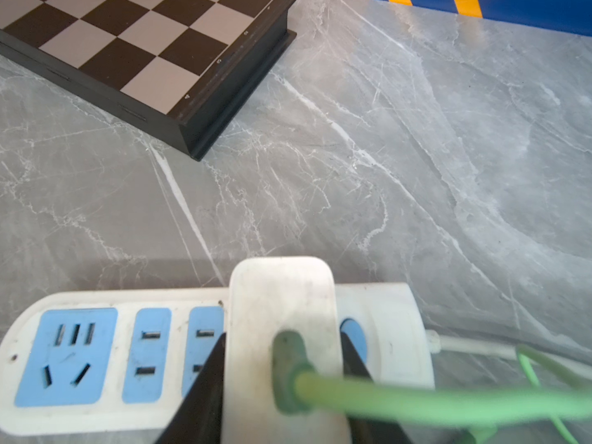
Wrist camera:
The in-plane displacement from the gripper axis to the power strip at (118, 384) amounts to 7.0 cm left and 3.1 cm down.
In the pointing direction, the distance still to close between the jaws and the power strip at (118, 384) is 0.6 cm.
